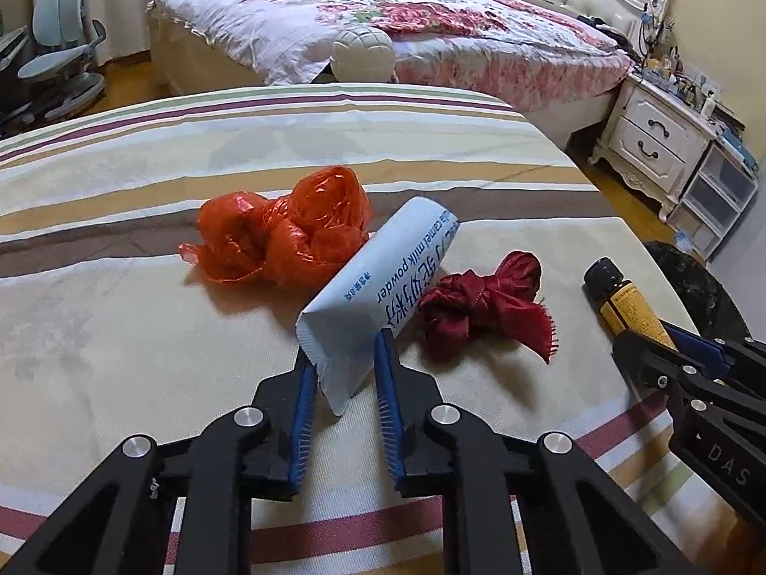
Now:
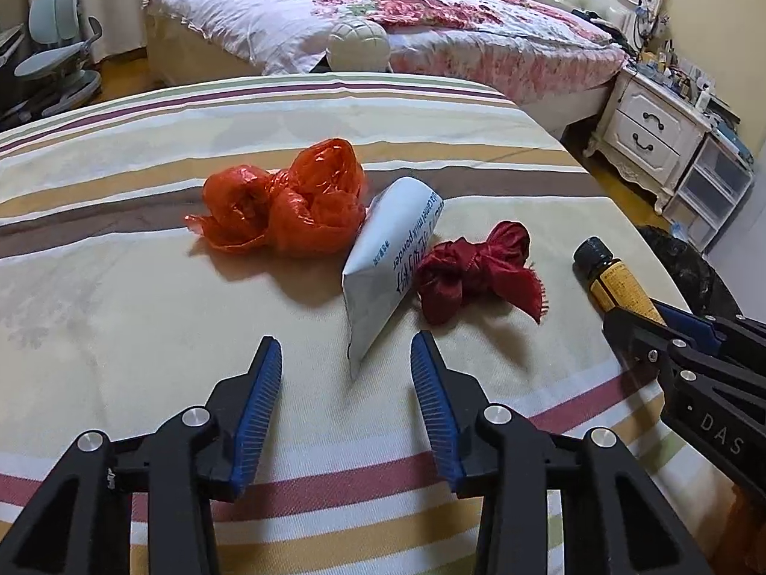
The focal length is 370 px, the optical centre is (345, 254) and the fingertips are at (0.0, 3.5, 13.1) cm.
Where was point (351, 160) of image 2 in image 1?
[355, 189]
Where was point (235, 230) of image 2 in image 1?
[230, 263]
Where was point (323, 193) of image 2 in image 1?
[323, 227]
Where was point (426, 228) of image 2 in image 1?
[429, 252]
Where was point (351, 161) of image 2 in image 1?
[354, 191]
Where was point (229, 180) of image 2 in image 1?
[224, 210]
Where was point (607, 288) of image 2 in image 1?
[618, 311]
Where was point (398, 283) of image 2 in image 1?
[390, 316]
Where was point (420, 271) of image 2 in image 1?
[423, 308]
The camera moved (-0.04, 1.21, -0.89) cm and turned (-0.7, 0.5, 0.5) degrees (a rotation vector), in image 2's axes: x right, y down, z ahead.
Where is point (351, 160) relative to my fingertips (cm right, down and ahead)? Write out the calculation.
Same point in image 1: (355, 189)
Lens distortion: too large to triangulate
Depth ≈ 14.2 cm
Right of the camera = (x - centre x) · depth / focal length = (351 - 345) · 14.2 / 370 = 0.2 cm
Down from the camera = (y - centre y) · depth / focal length = (160 - 254) · 14.2 / 370 = -3.6 cm
Offset = (right, down, depth) - fingertips = (0.2, -3.6, 14.2) - (0.0, 3.5, 13.1) = (0.2, -7.1, 1.1) cm
Would the fingertips close on that exact spot? no
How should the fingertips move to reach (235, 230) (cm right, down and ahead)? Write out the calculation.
Same point in image 1: (230, 263)
Lens distortion: small
Without the rotation = (230, 263) rotated by (0.7, -0.5, -0.5) degrees = (227, 260)
Parallax in y = 260 - 230 = 30 px
Pixels from centre = 260 - 254 = 6 px
Depth = (focal length · move down - pixels from centre · move ahead) / parallax = (370 · 1.21 - 6 · (-0.89)) / 30 = (447.7 - (-5.34)) / 30 = 453.04 / 30 = 15.1 cm
Right of the camera = (x - centre x) · depth / focal length = (235 - 345) · 15.1 / 370 = -4.5 cm
Down from the camera = (y - centre y) · depth / focal length = (230 - 254) · 15.1 / 370 = -1.0 cm
Offset = (right, down, depth) - fingertips = (-4.5, -1.0, 15.1) - (0.0, 3.5, 13.1) = (-4.5, -4.5, 2.0) cm
Would the fingertips close on that exact spot? no
